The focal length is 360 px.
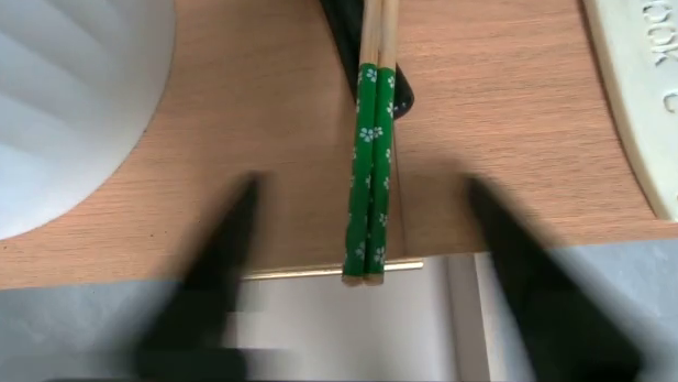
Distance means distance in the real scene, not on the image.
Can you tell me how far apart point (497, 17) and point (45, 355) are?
120.4cm

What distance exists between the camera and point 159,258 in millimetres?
159

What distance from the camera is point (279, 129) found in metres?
0.169

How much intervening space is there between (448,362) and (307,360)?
0.677 feet

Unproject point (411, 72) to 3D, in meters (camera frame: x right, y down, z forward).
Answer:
(0.035, -0.058, 0.175)

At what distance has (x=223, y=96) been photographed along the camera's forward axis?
0.567ft

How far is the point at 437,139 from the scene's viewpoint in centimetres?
16.8

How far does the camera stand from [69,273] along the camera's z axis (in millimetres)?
160

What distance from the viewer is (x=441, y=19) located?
18.2 centimetres

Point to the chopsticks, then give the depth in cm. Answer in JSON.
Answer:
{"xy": [370, 159], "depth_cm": 14.1}

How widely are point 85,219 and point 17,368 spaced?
3.610ft

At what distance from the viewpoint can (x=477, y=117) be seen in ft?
0.559

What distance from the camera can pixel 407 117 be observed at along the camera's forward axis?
17.1cm

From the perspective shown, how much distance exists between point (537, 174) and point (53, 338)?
3.832 ft

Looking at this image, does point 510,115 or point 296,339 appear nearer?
point 510,115

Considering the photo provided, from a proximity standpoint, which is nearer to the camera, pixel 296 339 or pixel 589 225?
pixel 589 225

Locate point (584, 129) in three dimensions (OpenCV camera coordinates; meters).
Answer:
(0.114, -0.029, 0.166)
